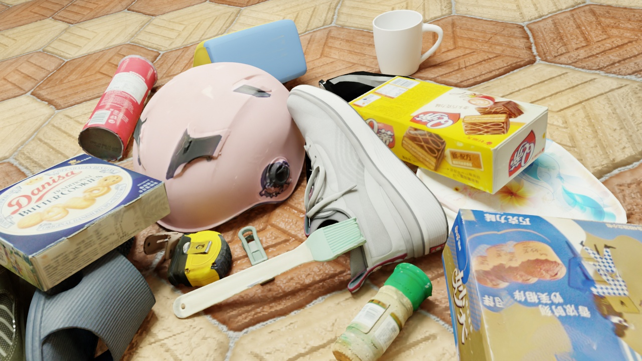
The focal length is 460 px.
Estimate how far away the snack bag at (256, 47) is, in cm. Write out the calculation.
Edge pixels: (193, 65), (299, 39)
True size across the view ≈ 19.6 cm
Size in the image = √((299 - 193)² + (65 - 39)²) = 109 px
Depth = focal length × true size / size in the image = 460 × 19.6 / 109 = 82.7 cm
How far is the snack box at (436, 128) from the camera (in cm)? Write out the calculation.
Edge pixels: (349, 103), (545, 146)
True size across the view ≈ 25.6 cm
Size in the image = √((545 - 349)² + (146 - 103)²) = 201 px
Depth = focal length × true size / size in the image = 460 × 25.6 / 201 = 58.6 cm
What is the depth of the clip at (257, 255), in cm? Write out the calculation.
Edge pixels: (244, 227), (269, 281)
True size across the view ≈ 6.9 cm
Size in the image = √((269 - 244)² + (281 - 227)²) = 60 px
Depth = focal length × true size / size in the image = 460 × 6.9 / 60 = 52.9 cm
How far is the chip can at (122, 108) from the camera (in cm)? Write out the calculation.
Edge pixels: (140, 56), (95, 157)
True size across the view ≈ 18.9 cm
Size in the image = √((140 - 95)² + (157 - 56)²) = 111 px
Depth = focal length × true size / size in the image = 460 × 18.9 / 111 = 78.3 cm
